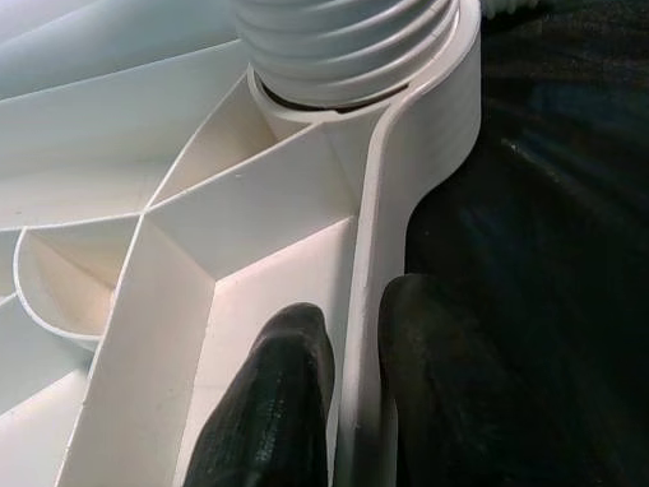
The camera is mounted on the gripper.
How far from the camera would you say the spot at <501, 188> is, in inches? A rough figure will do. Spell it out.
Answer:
five inches
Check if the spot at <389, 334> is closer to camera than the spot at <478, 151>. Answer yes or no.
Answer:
yes
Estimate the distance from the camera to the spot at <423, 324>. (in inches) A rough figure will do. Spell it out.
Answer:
three inches
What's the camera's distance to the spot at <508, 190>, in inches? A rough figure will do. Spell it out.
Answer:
five inches
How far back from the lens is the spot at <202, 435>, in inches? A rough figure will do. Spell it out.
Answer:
three inches
